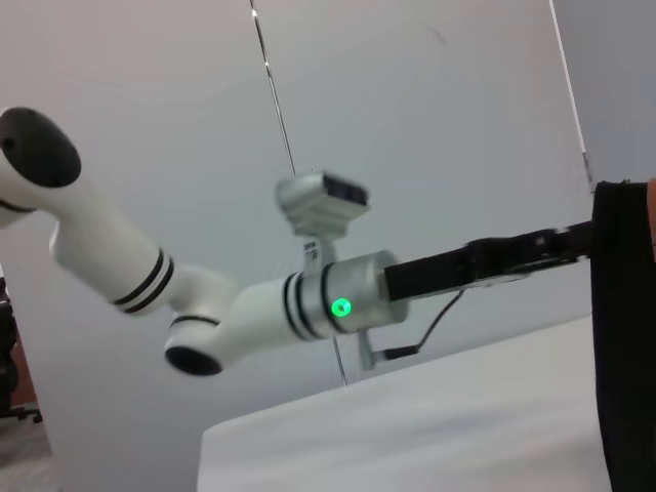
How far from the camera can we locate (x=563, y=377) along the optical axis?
668 millimetres

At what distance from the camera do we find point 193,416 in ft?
2.691

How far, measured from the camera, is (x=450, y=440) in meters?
0.571

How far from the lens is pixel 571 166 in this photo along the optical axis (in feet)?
2.904

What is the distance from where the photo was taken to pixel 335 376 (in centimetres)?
84.4

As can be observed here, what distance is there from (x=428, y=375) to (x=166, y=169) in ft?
1.402

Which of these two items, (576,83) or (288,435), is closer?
(288,435)

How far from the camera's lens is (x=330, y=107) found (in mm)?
833

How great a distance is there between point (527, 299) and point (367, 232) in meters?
0.250

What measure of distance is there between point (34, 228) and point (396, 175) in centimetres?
47.1

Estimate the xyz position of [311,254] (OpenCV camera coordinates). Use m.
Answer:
(-0.020, 0.006, 0.515)

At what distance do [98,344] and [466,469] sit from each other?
0.506 metres

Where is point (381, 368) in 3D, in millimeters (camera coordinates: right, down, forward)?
(64, 166, 850)

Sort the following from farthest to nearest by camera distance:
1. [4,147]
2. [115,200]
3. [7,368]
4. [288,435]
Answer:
[7,368] → [115,200] → [288,435] → [4,147]

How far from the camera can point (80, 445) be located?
0.802 meters

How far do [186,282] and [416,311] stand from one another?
1.362 feet

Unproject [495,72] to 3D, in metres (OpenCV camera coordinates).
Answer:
(0.222, -0.242, 0.862)

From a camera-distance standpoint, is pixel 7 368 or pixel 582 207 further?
pixel 7 368

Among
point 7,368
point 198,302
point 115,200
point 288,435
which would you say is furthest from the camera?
point 7,368

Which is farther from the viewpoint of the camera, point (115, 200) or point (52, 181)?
point (115, 200)

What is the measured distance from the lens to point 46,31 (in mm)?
781

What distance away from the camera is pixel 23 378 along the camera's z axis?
344.6 cm

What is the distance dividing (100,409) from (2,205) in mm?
438
